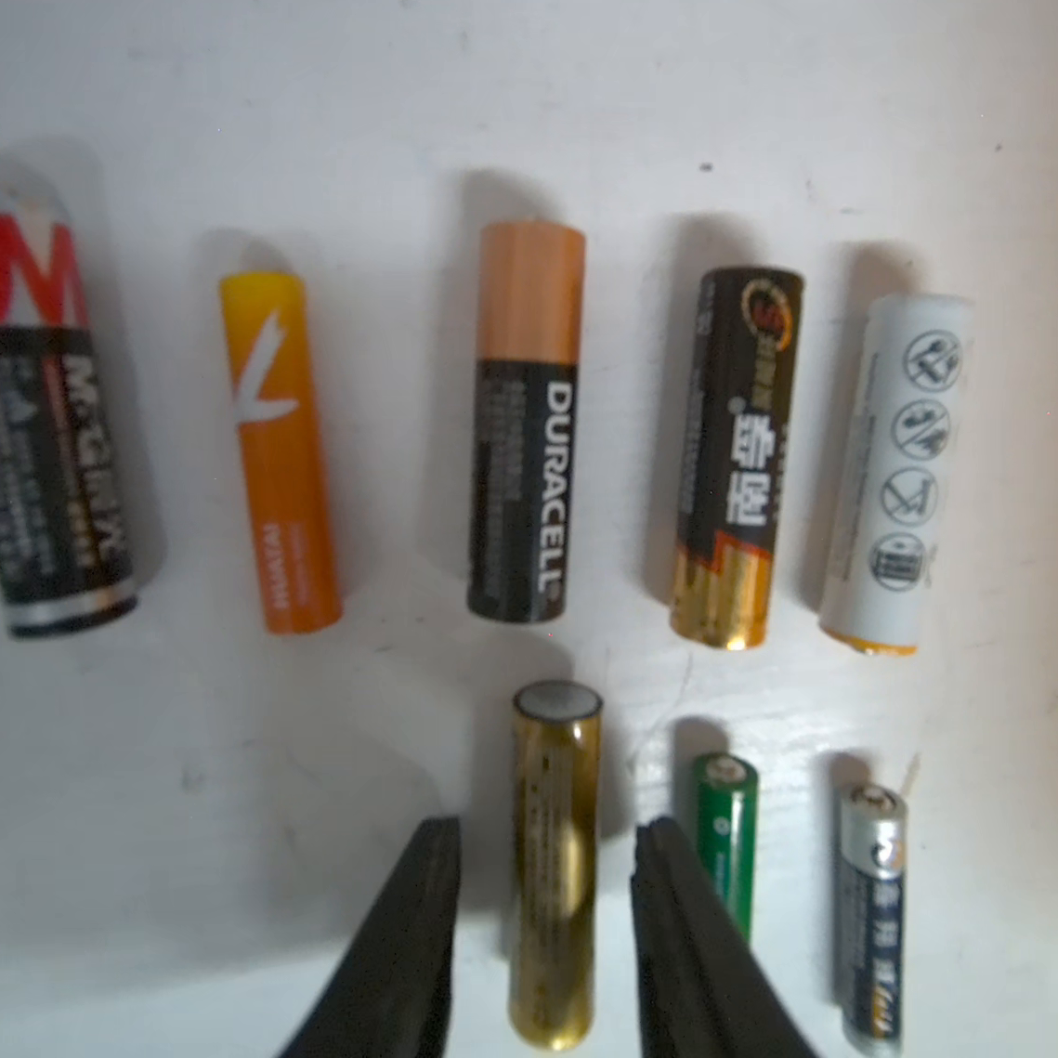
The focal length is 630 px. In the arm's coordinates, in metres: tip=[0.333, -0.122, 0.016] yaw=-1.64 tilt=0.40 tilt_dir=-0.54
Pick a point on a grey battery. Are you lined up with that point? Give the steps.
Grey battery: pixel (872, 812)
Going straight down, the gripper lands at: (553, 844)
Gap right in the image: about 0.052 m
Gap up in the image: about 0.001 m
Image right, in the arm's axes = (cos(yaw), sin(yaw)) = (cos(-1.64), sin(-1.64)) = (-0.069, -0.998)
Image up, in the arm's axes = (-sin(yaw), cos(yaw)) = (0.998, -0.069)
Move = gap right * image right + gap up * image up = 0.052 * (-0.069, -0.998) + 0.001 * (0.998, -0.069) = (-0.003, -0.052) m
Goal = tip + move = (0.333, -0.122) + (-0.003, -0.052) = (0.330, -0.174) m
Distance to move = sqrt((-0.003)^2 + (-0.052)^2) = 0.052 m
Lined up (within 0.02 m)? 0.052 >= 0.02, so no
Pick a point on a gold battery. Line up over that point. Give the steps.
Gold battery: pixel (556, 730)
Going straight down, the gripper lands at: (553, 844)
Gap right in the image: about 0.000 m
Gap up in the image: about 0.019 m
Image right, in the arm's axes = (cos(yaw), sin(yaw)) = (cos(-1.64), sin(-1.64)) = (-0.069, -0.998)
Image up, in the arm's axes = (-sin(yaw), cos(yaw)) = (0.998, -0.069)
Move = gap right * image right + gap up * image up = 0.000 * (-0.069, -0.998) + 0.019 * (0.998, -0.069) = (0.019, -0.001) m
Goal = tip + move = (0.333, -0.122) + (0.019, -0.001) = (0.352, -0.123) m
Distance to move = sqrt(0.019^2 + (-0.001)^2) = 0.019 m
Lined up already (within 0.02 m)? 0.019 < 0.02, so yes
